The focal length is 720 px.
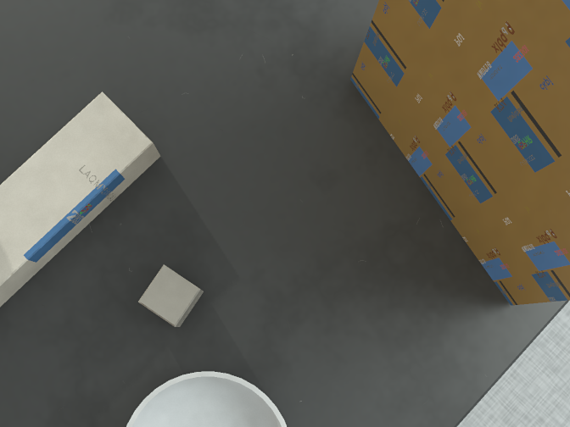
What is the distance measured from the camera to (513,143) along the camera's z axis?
1.110ft

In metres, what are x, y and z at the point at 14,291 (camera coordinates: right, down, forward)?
(-0.175, 0.051, 0.464)

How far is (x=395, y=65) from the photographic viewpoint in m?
0.410

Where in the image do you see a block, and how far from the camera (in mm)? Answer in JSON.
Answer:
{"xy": [170, 296], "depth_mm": 443}

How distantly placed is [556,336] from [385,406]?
27.87 inches

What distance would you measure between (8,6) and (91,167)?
0.146 meters

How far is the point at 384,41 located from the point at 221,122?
0.443ft

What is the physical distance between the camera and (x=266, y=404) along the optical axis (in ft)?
1.427

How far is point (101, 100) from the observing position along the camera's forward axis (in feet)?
1.484

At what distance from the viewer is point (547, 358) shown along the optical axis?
3.537 ft

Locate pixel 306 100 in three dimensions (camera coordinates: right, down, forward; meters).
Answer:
(0.015, -0.077, 0.495)

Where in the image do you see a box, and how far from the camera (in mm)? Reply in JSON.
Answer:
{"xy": [16, 230], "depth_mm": 438}

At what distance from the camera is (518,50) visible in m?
0.288

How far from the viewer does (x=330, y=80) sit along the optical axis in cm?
49.8

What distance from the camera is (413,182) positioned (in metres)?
0.488

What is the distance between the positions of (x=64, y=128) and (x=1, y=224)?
71mm
